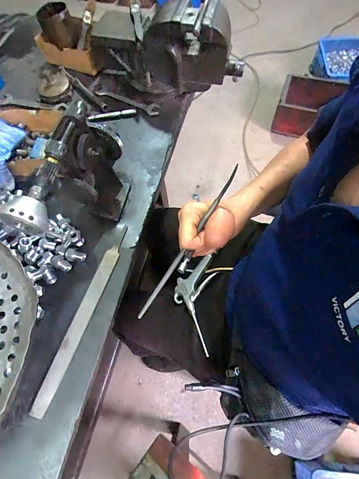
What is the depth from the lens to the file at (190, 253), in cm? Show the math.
Edges: (237, 167), (138, 318)
Real size parallel to the image plane ≈ 22.2 cm
Apparent size = √((237 - 138)² + (318 - 167)²) = 181 px
Focal length ≈ 260 px
Depth = focal length × real size / apparent size = 260 × 22.2 / 181 = 31.9 cm
